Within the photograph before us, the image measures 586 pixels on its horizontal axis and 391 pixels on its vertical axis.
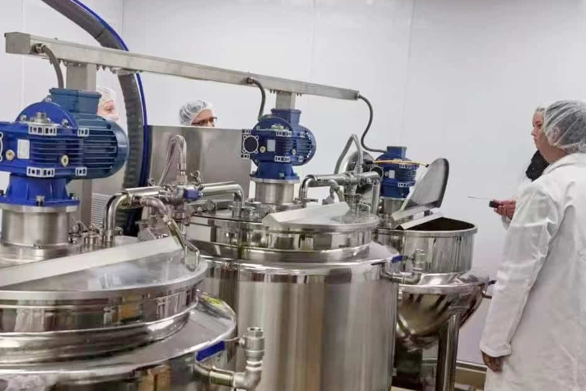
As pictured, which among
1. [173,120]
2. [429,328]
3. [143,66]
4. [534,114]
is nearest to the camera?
[143,66]

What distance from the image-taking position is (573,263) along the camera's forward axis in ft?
7.54

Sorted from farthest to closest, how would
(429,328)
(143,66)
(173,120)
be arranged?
(173,120) > (429,328) > (143,66)

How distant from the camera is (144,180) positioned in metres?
2.16

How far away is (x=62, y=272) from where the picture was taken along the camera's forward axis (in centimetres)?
131

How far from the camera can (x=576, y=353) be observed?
2330mm

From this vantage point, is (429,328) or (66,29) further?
(66,29)

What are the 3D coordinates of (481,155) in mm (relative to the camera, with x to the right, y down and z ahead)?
(991, -211, 4163)

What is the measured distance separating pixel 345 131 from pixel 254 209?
2200 mm

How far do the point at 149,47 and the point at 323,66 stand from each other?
116 cm

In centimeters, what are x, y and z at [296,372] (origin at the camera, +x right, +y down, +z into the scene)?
(1, 48, 214)

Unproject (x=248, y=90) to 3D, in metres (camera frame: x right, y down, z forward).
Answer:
(-0.26, -0.62, 4.65)

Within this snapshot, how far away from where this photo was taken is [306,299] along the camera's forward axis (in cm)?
213

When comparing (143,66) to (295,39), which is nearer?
(143,66)

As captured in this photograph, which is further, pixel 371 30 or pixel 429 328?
pixel 371 30

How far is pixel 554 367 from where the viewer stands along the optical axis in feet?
7.64

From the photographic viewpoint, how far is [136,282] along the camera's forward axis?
51.9 inches

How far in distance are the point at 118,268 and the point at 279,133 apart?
3.39ft

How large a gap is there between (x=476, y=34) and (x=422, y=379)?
1.81 meters

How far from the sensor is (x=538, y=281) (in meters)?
2.33

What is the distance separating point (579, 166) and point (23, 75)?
2.79 meters

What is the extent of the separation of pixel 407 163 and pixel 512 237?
1.01 meters

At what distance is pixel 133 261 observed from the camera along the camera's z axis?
1.48 metres
